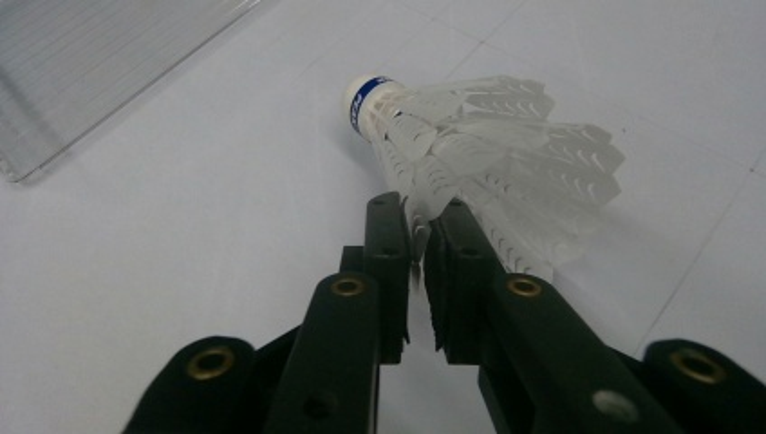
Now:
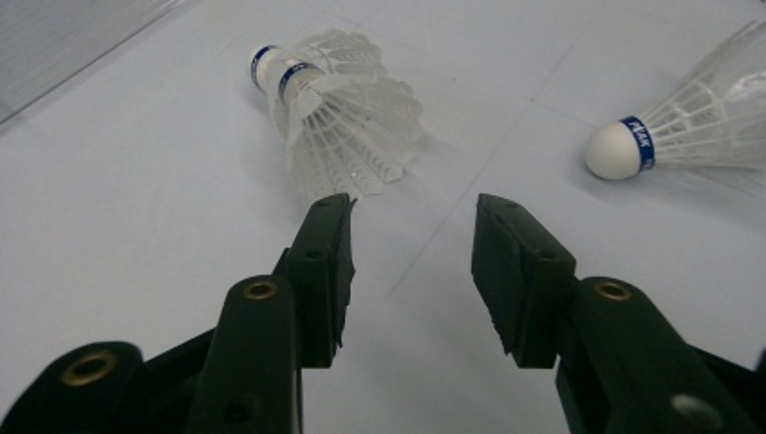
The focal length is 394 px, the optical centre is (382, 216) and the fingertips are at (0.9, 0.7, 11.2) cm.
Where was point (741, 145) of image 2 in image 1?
out of view
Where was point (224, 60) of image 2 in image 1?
[309, 84]
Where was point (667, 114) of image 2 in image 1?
out of view
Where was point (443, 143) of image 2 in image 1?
[621, 226]
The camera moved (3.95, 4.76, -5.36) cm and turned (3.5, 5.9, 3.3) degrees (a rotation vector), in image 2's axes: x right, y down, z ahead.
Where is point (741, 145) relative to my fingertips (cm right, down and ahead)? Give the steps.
In image 1: out of view, so can't triangulate
Depth by eye ≈ 15.6 cm
Right of the camera ≈ 14.4 cm
Down from the camera ≈ -2.8 cm
From the fingertips = (right, down, depth) − fingertips = (14.4, -2.8, 15.6) − (0.9, 0.7, 11.2) = (13.5, -3.5, 4.4) cm
Between the fingers? no
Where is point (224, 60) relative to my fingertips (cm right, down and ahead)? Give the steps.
In image 1: (309, 84)
Lens distortion: small
Corrected for the turn = (309, 84) rotated by (-3.5, -5.9, -3.3) degrees = (261, 113)
Disparity in y = 113 − 60 = 53 px
Pixels from centre = 113 − 216 = -103 px
Depth = (focal length × move down − pixels from centre × move ahead) / disparity = (394 × 4.76 − (-103) × (-5.36)) / 53 = (1875.44 − 552.08) / 53 = 1323.36 / 53 = 25.0 cm
Right of the camera = (x − centre x) × depth / focal length = (224 − 382) × 25.0 / 394 = -10.0 cm
Down from the camera = (y − centre y) × depth / focal length = (60 − 216) × 25.0 / 394 = -9.9 cm
From the fingertips = (right, down, depth) − fingertips = (-10.0, -9.9, 25.0) − (0.9, 0.7, 11.2) = (-10.9, -10.6, 13.8) cm
Between the fingers? no
